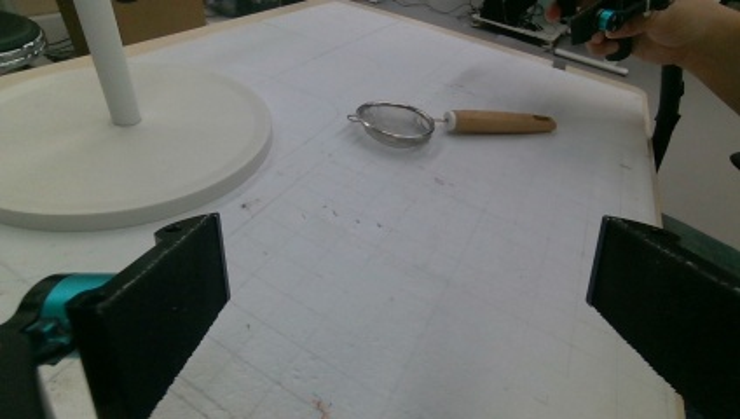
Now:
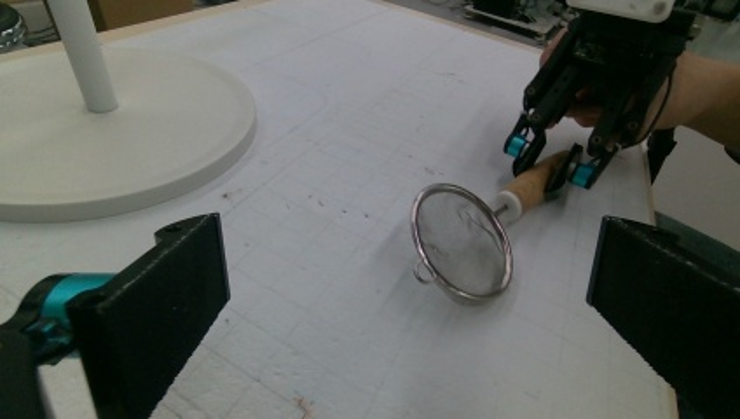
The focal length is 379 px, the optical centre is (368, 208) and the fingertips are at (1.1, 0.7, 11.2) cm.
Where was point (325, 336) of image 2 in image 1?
[341, 341]
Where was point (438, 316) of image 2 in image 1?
[449, 324]
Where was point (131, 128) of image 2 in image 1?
[155, 141]
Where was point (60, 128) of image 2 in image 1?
[87, 142]
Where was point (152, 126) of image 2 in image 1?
[174, 139]
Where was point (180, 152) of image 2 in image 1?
[201, 164]
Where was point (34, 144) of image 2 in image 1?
[64, 157]
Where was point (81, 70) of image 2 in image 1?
[108, 85]
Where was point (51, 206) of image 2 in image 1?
[82, 216]
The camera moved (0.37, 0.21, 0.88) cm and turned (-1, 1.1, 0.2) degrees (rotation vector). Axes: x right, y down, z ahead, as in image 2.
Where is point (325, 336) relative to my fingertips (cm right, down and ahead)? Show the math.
Match in image 1: (341, 341)
Lens distortion: small
With the camera's turn undone = (341, 341) rotated by (1, -1.1, -0.2) degrees = (334, 334)
Disparity in x = 334 - 325 = 9 px, too small to triangulate
Depth ≈ 17.4 cm
Right of the camera = (x - centre x) × depth / focal length = (325 - 368) × 17.4 / 379 = -2.0 cm
Down from the camera = (y - centre y) × depth / focal length = (336 - 208) × 17.4 / 379 = 5.9 cm
From the fingertips = (right, down, depth) - fingertips = (-2.0, 5.9, 17.4) - (1.1, 0.7, 11.2) = (-3.1, 5.2, 6.2) cm
Between the fingers? no
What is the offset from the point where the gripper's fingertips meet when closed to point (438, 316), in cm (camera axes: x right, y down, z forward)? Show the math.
Match in image 1: (449, 324)
Lens distortion: small
With the camera's turn undone = (449, 324) rotated by (1, -1.1, -0.2) degrees = (441, 316)
Disparity in x = 441 - 438 = 3 px, too small to triangulate
Depth ≈ 19.2 cm
Right of the camera = (x - centre x) × depth / focal length = (438 - 368) × 19.2 / 379 = 3.5 cm
Down from the camera = (y - centre y) × depth / focal length = (316 - 208) × 19.2 / 379 = 5.5 cm
From the fingertips = (right, down, depth) - fingertips = (3.5, 5.5, 19.2) - (1.1, 0.7, 11.2) = (2.4, 4.8, 8.0) cm
Between the fingers? no
